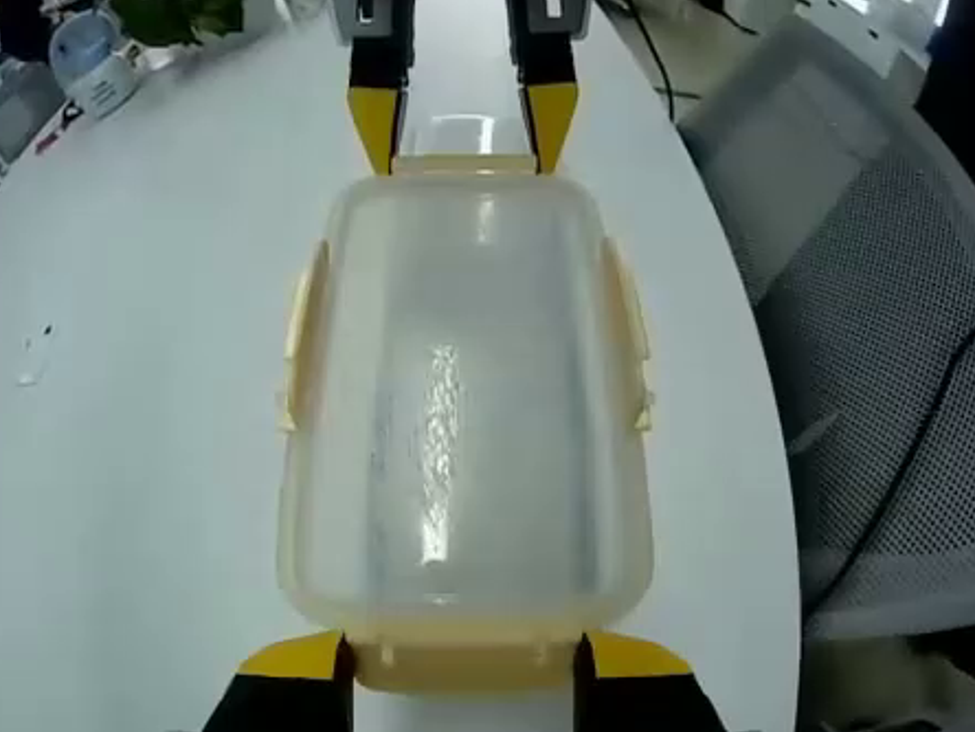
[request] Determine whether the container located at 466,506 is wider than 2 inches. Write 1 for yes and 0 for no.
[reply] 1
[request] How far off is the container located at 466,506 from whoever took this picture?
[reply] The container located at 466,506 sits about 13.2 centimeters away.
